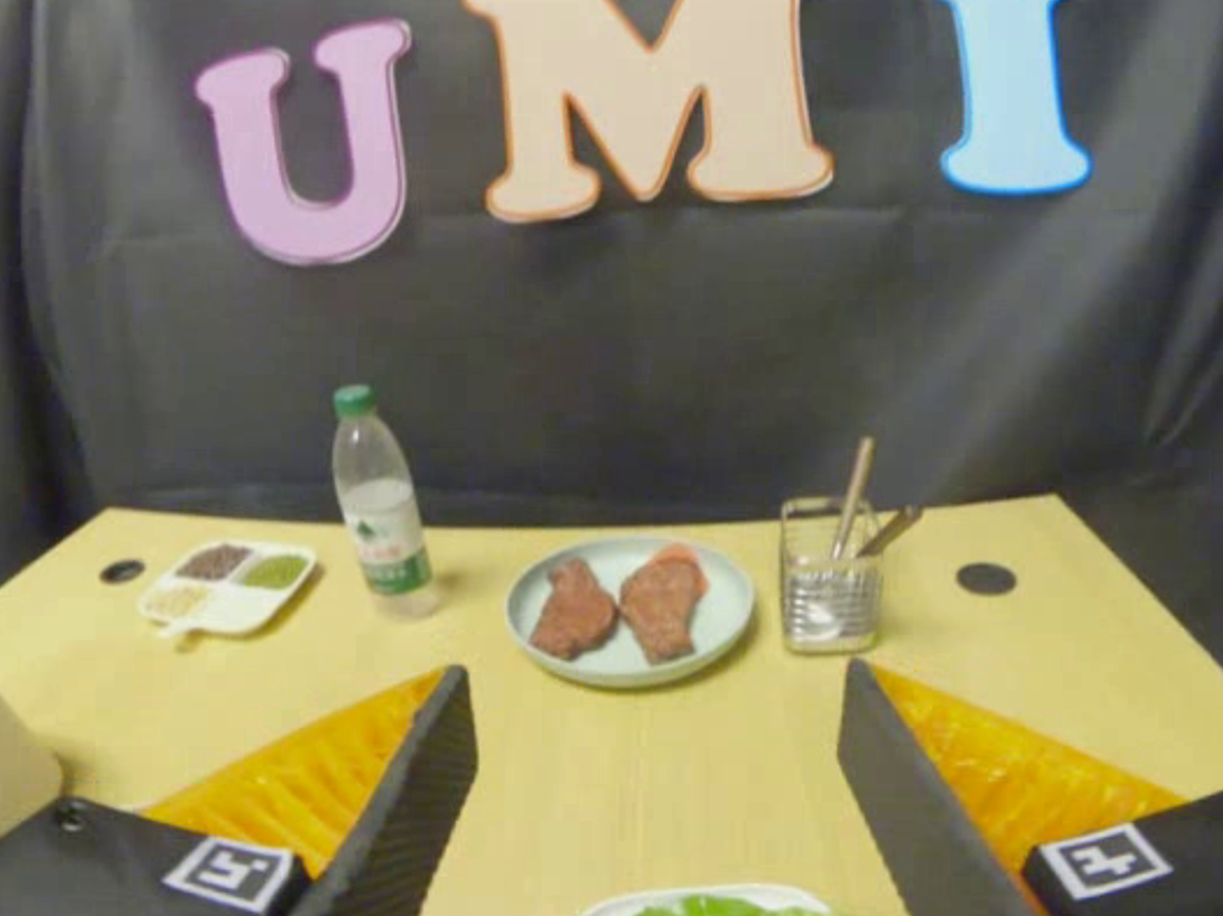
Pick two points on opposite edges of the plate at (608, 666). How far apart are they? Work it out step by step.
Actual size ≈ 20.7 cm
Edges: (508, 612), (752, 612)
Size in the image = 752 − 508 = 244 px
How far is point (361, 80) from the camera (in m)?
0.735
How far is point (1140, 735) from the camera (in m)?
0.409
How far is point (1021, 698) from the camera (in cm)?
47.9
